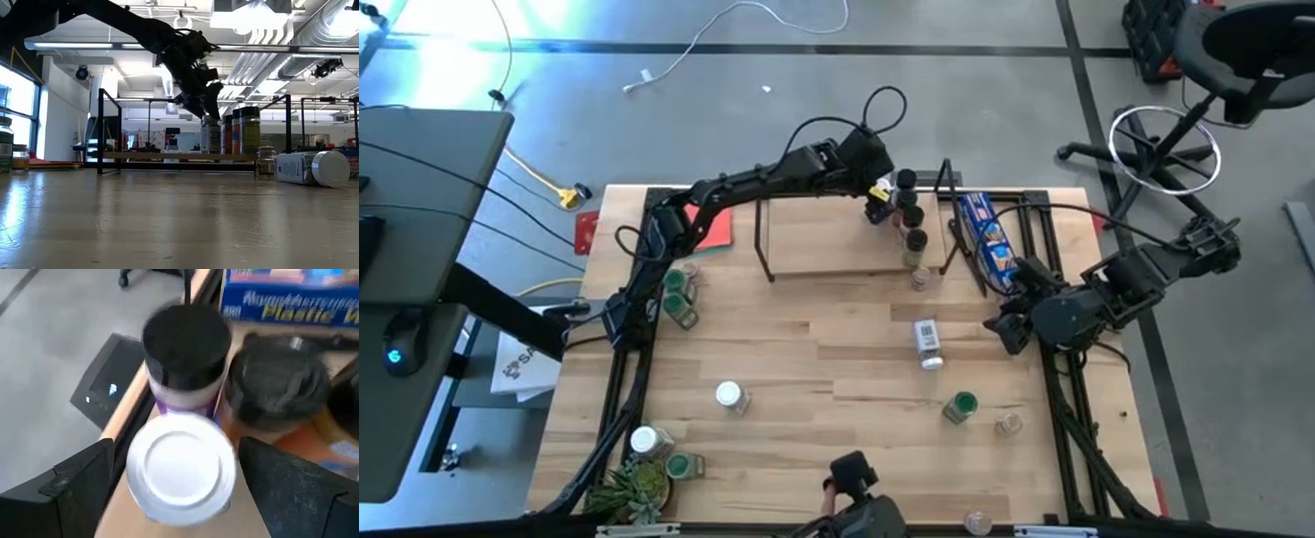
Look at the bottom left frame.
How long is a straight line from the fingertips to the white-capped jar at [182, 464]? Give it in millimetres. No need to be exact.
25 millimeters
